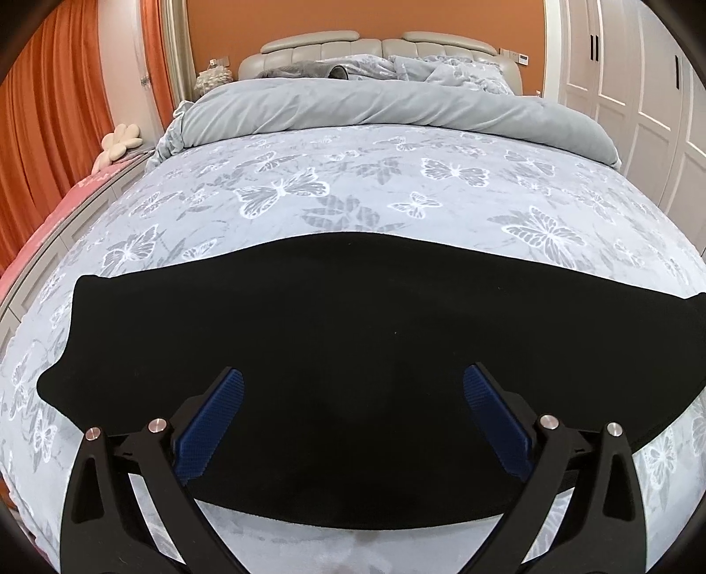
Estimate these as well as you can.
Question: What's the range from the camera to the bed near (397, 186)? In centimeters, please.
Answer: Approx. 38.6 centimeters.

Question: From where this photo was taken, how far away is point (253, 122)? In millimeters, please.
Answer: Approx. 751 millimeters.

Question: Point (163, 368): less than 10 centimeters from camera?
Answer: Nope.

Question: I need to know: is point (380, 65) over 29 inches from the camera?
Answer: Yep.

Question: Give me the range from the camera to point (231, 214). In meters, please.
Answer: Approx. 0.363 meters.

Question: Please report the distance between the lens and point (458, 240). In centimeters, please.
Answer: Approx. 28.1 centimeters.

